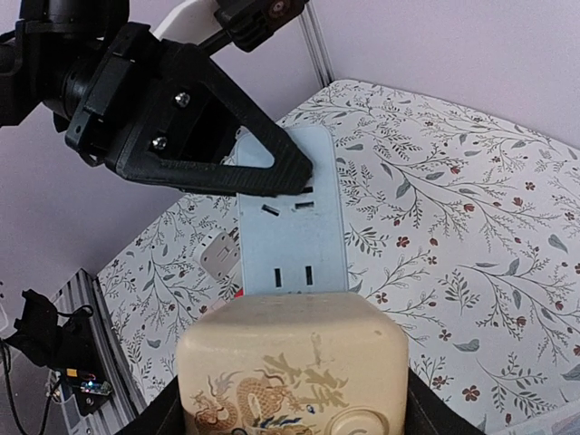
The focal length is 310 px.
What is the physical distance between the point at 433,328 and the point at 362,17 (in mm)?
578

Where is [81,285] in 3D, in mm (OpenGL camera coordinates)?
(-424, -139, -515)

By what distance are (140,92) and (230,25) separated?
6.1 cm

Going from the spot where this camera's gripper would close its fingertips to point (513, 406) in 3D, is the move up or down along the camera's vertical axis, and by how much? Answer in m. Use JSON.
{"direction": "down", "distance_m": 0.127}

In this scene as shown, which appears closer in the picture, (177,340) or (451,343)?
(451,343)

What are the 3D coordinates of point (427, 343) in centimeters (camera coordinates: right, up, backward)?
(13.9, -13.0, -27.8)

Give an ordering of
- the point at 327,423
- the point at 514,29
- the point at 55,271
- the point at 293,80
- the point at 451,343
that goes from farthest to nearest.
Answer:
1. the point at 293,80
2. the point at 55,271
3. the point at 514,29
4. the point at 451,343
5. the point at 327,423

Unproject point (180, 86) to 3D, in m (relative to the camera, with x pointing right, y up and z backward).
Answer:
(-0.047, 0.055, -0.118)

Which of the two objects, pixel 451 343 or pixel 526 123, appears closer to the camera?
pixel 451 343

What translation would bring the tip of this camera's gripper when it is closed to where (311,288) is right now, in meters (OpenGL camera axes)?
(0.007, 0.023, -0.032)

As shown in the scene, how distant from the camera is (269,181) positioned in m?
0.124

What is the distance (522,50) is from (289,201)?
483 millimetres

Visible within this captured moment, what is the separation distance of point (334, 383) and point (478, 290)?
305 mm

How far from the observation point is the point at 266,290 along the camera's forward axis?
12.7 centimetres

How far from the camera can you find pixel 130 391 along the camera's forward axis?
0.336 m

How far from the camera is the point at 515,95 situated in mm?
400

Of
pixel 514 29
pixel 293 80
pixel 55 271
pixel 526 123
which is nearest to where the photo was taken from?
pixel 514 29

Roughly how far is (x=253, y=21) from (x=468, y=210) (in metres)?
0.346

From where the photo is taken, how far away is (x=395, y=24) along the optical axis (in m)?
0.489

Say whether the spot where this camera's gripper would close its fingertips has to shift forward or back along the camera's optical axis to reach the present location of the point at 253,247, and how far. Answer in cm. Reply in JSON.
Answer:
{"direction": "forward", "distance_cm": 3.6}

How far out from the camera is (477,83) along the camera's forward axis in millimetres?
448

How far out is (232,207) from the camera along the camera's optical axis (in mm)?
512

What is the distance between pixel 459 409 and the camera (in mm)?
222

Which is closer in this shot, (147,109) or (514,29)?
(147,109)

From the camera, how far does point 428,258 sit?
0.339m

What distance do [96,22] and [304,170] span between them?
0.521 ft

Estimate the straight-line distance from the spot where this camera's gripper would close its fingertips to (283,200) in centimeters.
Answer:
6.9
